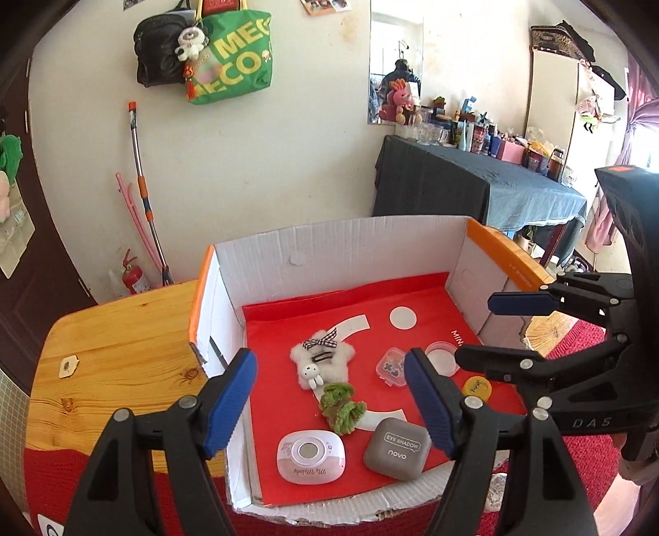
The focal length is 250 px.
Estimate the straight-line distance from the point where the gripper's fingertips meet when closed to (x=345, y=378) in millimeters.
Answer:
104

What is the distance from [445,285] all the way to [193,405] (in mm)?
316

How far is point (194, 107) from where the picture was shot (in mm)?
732

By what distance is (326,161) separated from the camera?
3.608 ft

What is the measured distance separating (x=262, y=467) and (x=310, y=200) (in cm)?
120.6

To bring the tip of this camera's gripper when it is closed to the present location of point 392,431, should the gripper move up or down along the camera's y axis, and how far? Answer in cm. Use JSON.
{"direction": "down", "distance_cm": 7.9}

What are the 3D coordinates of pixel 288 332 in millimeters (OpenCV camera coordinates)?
(-46, 50, 269)

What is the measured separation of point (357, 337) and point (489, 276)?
0.161 m

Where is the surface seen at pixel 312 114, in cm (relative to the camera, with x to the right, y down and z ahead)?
(-7.6, -75.6, 92.3)

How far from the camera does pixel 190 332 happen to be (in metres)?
0.132

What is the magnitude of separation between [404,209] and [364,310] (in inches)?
36.91

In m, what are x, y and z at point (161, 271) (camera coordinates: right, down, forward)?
(-0.897, -0.078, 1.125)

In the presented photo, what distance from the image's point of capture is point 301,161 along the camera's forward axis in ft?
3.494

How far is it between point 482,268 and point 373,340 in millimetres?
147

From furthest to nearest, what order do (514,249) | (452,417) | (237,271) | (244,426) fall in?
(514,249), (237,271), (244,426), (452,417)

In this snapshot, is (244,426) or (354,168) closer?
(244,426)

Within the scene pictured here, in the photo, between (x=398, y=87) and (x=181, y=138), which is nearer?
(x=181, y=138)

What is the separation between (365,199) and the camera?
131.1 centimetres

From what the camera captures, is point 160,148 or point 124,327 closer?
point 124,327

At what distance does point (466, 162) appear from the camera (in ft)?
2.547

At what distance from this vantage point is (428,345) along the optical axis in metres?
0.255

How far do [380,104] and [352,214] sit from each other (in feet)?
2.036

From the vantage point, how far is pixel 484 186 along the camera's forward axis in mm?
622

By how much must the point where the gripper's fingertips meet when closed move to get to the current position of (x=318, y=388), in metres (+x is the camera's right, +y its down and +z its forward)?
(-0.010, 0.059, 0.089)

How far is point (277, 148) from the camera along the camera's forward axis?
0.988 metres

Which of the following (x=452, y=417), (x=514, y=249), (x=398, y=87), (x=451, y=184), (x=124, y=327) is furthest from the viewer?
(x=398, y=87)

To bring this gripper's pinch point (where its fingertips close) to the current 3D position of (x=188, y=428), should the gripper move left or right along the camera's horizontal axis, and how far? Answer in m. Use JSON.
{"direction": "left", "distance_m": 0.042}
